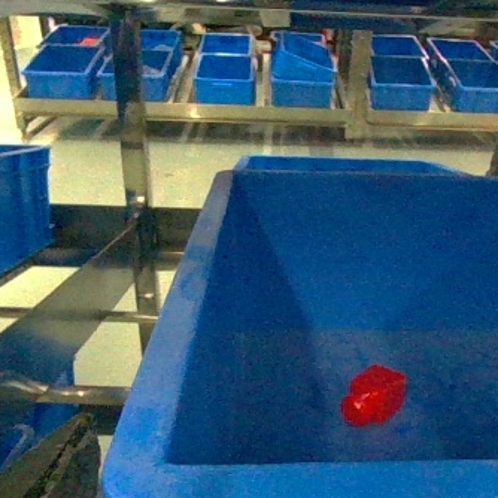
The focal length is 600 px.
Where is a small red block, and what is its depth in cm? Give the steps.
Pixel: (376, 392)
Edge pixels: (349, 386), (399, 409)
Size in pixels = √((399 − 349)² + (409 − 386)²) = 55 px
True size ≈ 4.8 cm
Distance from the camera = focal length × true size / size in pixels = 600 × 4.8 / 55 = 52.4 cm
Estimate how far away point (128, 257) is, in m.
0.95
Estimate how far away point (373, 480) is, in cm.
16.0
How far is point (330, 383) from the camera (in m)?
0.55
